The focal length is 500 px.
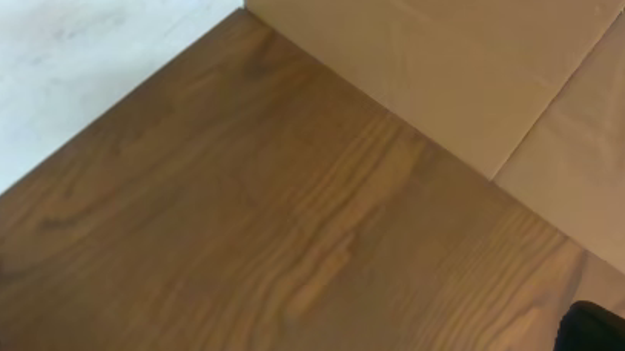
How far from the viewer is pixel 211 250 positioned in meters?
0.547

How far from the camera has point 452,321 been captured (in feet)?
1.713

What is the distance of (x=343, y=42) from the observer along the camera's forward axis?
23.66 inches

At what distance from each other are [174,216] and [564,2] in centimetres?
43.0

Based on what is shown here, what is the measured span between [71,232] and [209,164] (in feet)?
0.573

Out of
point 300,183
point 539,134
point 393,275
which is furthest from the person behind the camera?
point 300,183

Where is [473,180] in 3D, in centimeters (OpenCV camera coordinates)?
(18.8, 0.5, 59.6)

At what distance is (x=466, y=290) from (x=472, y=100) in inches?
7.85

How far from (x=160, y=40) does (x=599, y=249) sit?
565 millimetres

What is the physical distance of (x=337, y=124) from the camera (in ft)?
2.050

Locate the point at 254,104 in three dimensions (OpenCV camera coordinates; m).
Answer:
(-0.076, -0.091, 0.635)

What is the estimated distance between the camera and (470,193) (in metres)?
0.588

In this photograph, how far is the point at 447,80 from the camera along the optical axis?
52.2 centimetres

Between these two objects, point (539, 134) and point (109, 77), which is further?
point (109, 77)

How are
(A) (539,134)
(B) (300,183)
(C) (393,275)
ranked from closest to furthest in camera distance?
(A) (539,134) < (C) (393,275) < (B) (300,183)

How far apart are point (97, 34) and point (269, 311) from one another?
14.08 inches

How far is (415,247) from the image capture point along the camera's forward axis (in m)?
0.557

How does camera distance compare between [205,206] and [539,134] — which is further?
[205,206]

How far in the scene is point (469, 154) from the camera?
0.589 m

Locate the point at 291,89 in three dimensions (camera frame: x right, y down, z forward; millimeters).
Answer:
(-29, -112, 648)

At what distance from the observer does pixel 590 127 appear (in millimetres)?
442

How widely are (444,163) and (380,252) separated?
0.139m

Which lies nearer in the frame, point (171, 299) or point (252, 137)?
point (171, 299)
